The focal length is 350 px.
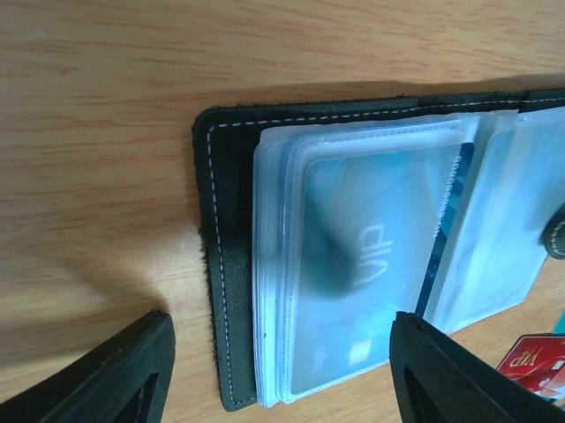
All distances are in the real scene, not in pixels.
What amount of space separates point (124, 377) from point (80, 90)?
5.9 centimetres

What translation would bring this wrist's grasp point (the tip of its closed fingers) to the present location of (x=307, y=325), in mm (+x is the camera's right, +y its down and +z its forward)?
(8, 2, 10)

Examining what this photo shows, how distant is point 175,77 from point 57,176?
0.031 m

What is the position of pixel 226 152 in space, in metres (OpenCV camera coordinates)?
(-0.012, -0.012, 0.077)

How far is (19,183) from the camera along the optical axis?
6.7cm

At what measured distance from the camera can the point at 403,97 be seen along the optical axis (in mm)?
91

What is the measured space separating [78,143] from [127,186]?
0.042ft

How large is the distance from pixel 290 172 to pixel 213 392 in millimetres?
86

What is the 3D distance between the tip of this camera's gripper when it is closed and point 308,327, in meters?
0.013

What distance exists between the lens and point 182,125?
7.5 cm

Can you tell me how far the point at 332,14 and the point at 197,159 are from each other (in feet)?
0.145

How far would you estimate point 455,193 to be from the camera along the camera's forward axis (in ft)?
0.341

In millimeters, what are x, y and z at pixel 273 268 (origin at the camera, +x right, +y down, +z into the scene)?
(-2, 16, 90)

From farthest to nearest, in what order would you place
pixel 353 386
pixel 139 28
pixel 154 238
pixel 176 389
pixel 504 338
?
pixel 504 338 > pixel 353 386 > pixel 176 389 > pixel 154 238 > pixel 139 28

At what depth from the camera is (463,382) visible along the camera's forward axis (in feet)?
0.202

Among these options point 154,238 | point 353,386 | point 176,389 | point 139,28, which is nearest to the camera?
point 139,28

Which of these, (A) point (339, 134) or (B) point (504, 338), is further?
(B) point (504, 338)

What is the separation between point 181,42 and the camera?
0.067 m

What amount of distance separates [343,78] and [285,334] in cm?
7.3

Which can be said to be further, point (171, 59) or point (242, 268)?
point (242, 268)

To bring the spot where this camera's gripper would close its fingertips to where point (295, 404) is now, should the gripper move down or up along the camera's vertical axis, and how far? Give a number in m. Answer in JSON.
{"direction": "down", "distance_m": 0.047}

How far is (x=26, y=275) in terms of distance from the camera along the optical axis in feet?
0.249

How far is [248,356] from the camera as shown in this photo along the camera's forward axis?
11.1 centimetres

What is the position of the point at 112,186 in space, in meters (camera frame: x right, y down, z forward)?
(-0.036, -0.005, 0.075)

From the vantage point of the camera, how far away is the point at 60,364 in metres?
0.089

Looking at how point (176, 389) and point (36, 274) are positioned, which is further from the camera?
point (176, 389)

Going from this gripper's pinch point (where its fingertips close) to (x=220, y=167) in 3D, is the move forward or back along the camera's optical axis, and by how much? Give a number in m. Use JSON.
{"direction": "back", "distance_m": 0.017}
